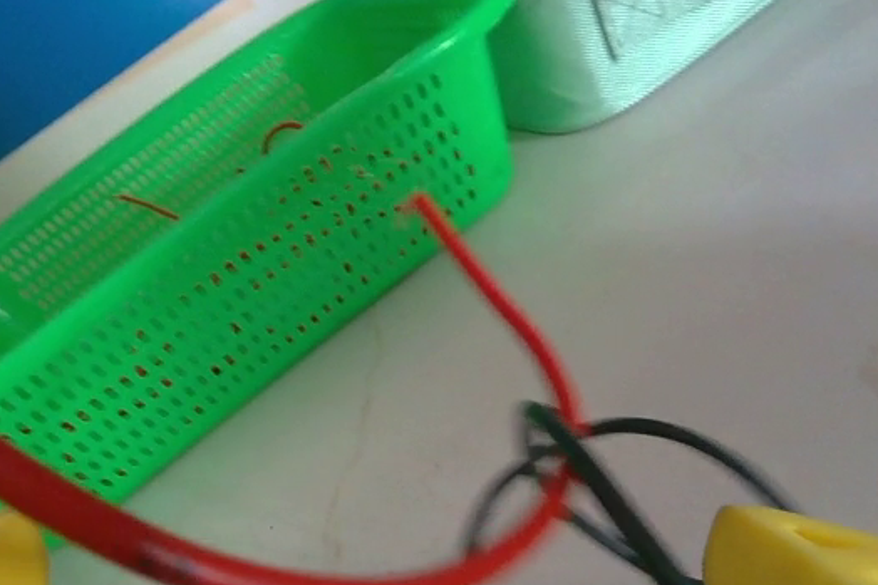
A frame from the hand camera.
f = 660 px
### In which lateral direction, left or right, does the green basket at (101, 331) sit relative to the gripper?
Should be left.

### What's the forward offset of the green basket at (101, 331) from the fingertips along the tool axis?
Estimated 5.7 inches.

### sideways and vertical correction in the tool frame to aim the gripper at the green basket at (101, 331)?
It's 3.9 inches left and 1.7 inches down in the gripper's frame.

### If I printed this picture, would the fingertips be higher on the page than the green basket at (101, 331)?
No.

